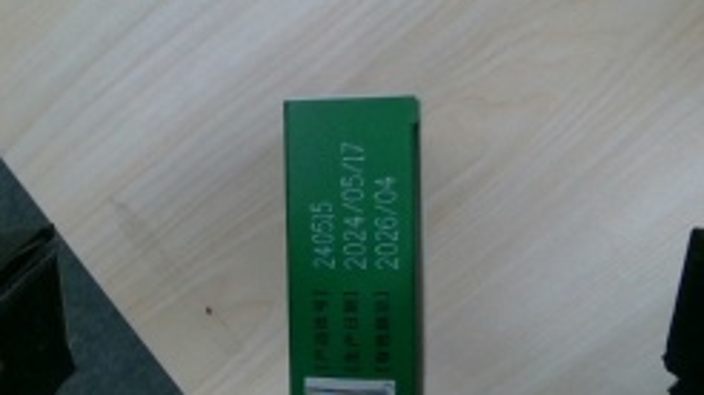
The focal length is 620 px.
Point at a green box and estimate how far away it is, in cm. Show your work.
Position in the image: (347, 135)
Endpoints: (291, 315), (420, 312)
Apparent span = sqrt((420 - 291)^2 + (315 - 312)^2) = 129 px
True span ≈ 2.7 cm
Depth = focal length * true span / apparent span = 620 * 2.7 / 129 = 13.0 cm
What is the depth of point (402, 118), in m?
0.13
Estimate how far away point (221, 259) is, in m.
0.28
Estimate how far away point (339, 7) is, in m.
0.26
